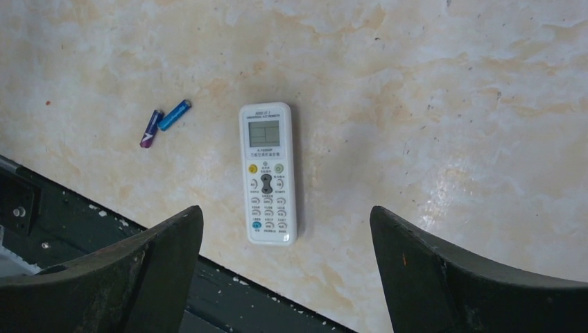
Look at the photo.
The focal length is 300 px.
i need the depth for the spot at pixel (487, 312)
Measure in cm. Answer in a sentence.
The spot at pixel (487, 312) lies at roughly 6.0 cm from the camera.
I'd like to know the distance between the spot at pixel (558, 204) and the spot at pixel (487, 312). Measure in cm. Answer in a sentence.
The distance separating the spot at pixel (558, 204) and the spot at pixel (487, 312) is roughly 24.3 cm.
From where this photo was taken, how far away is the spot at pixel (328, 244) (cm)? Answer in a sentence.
The range from the camera to the spot at pixel (328, 244) is 28.9 cm.
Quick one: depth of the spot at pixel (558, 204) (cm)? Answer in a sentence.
From the lens, the spot at pixel (558, 204) is about 23.5 cm away.
